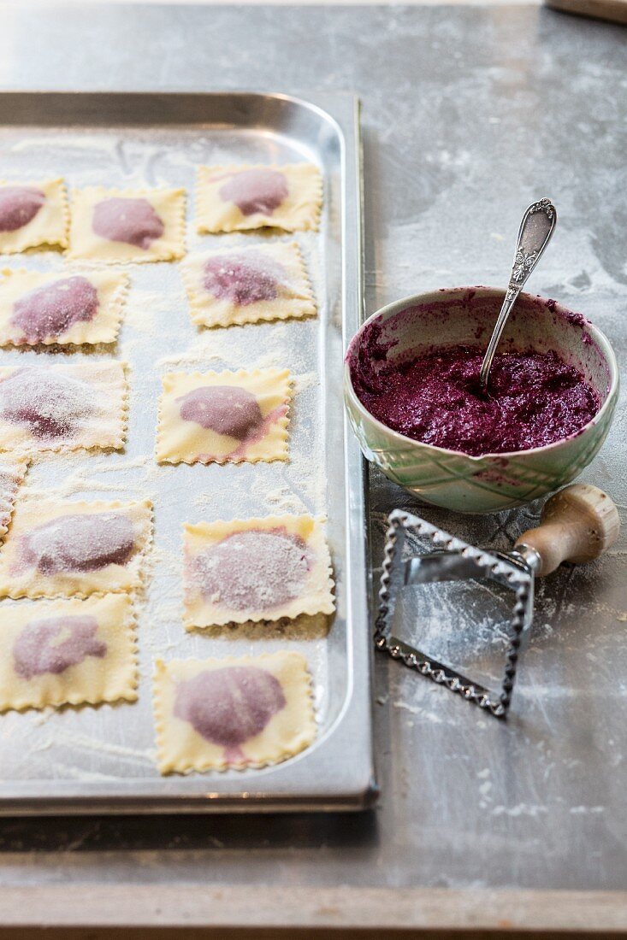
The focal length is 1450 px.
How far does the pasta cutter seen at column 512, row 570 sit from the spoon in bowl seen at column 521, row 271 (cm)? -> About 18.2 cm, straight-line.
Before I go further, how long is the pasta dough square seen at column 232, row 711 (cm)? -> That's around 7.1 cm.
Before I go further, how long is the pasta cutter seen at column 512, row 570 (cm)? -> Maybe 12.9 cm.
